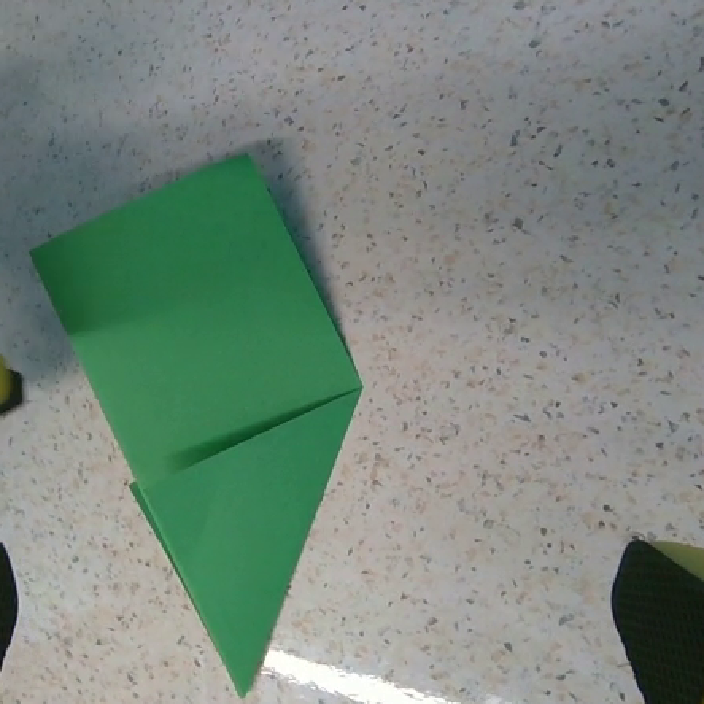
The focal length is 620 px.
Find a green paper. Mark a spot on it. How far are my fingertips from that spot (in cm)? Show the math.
Where the fingertips would meet: at (313, 574), depth ≈ 9.3 cm
Green paper: at (186, 301), depth ≈ 24.6 cm
Ahead = object depth - fingertip depth = 24.6 - 9.3 = 15.3 cm
Right of the fingertips ≈ -4.8 cm
Down from the fingertips ≈ -5.1 cm
Straight-line distance = √(ahead² + right² + down²) = √(15.3² + (-4.8)² + (-5.1)²) = 16.8 cm
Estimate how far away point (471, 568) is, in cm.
21.5
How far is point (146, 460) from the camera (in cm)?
24.5
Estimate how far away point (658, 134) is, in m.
0.203
